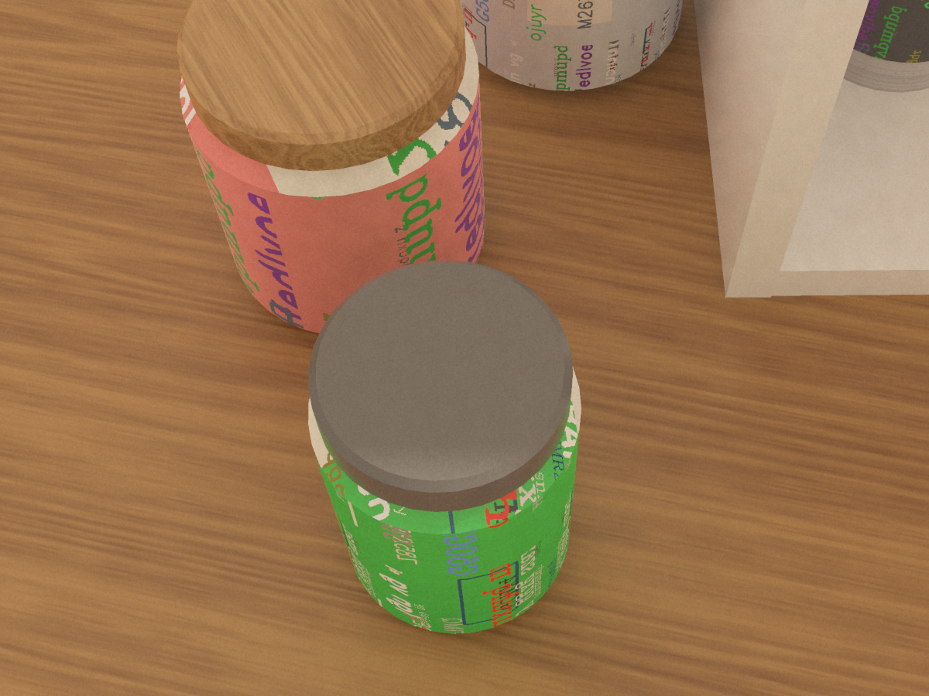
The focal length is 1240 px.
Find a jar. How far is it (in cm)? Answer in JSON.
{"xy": [334, 141], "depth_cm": 32.4}
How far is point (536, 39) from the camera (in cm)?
43.1
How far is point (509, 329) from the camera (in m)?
0.290
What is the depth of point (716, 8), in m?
0.427
